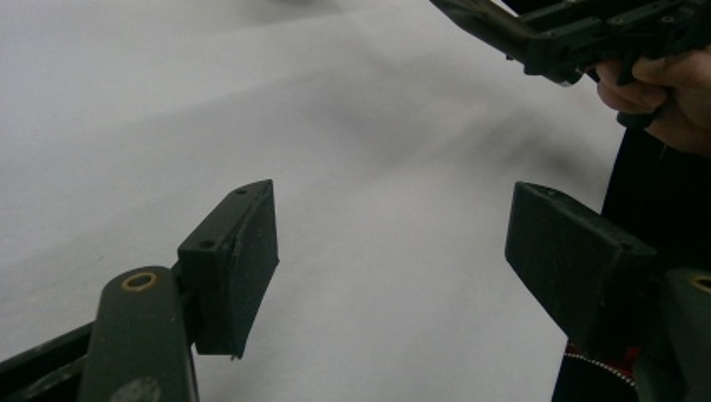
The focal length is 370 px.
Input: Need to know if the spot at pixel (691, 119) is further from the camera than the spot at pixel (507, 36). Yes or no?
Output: Yes.
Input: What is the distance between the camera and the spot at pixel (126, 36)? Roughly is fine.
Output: About 19 centimeters.
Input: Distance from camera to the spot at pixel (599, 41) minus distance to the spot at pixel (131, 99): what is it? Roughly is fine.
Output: About 3 centimeters.
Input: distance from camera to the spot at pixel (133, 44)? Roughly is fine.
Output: About 19 centimeters.
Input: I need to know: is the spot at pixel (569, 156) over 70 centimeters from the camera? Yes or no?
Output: No.
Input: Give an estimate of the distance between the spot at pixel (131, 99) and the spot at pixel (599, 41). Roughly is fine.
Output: About 25 centimeters.
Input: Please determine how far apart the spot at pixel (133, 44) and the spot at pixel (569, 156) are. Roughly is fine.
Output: About 36 centimeters.
